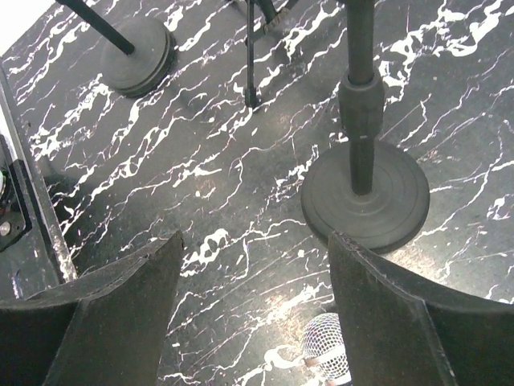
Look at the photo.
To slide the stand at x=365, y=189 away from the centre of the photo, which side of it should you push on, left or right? Left.
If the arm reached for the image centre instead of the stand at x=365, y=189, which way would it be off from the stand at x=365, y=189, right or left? Left.
